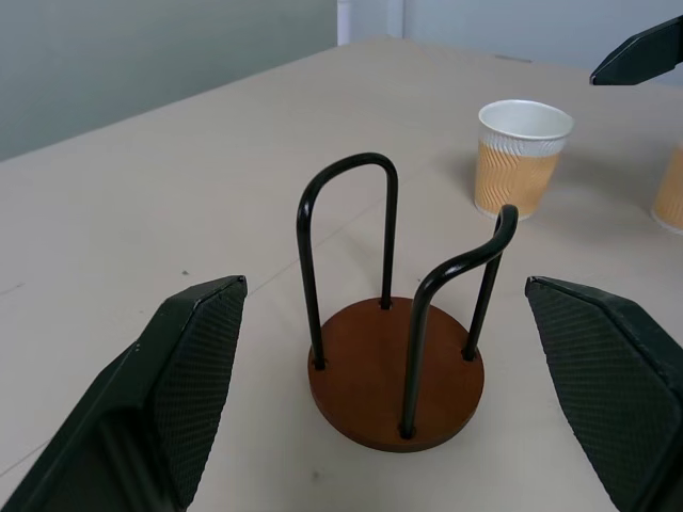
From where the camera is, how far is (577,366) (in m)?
0.082

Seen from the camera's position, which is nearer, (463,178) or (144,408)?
(144,408)

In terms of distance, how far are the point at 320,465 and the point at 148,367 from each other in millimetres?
184

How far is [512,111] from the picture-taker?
36.1cm

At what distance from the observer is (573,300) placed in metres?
0.084

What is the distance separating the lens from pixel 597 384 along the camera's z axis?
75 mm

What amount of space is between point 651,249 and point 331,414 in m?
0.290

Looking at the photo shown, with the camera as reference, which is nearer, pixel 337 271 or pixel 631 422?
pixel 631 422

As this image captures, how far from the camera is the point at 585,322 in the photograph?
3.14 inches

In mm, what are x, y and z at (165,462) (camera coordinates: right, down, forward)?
(-27, 31, 63)

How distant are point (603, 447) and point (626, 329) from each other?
0.071 ft

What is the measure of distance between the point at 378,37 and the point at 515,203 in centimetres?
68.0

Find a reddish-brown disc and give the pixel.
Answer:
(394,368)

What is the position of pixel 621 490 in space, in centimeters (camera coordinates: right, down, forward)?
(4.6, 3.8, 6.8)

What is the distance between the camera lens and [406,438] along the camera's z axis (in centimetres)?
21.4

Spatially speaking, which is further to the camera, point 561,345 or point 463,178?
point 463,178

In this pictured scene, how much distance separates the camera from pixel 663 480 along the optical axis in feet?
0.205

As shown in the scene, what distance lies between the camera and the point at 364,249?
351 millimetres
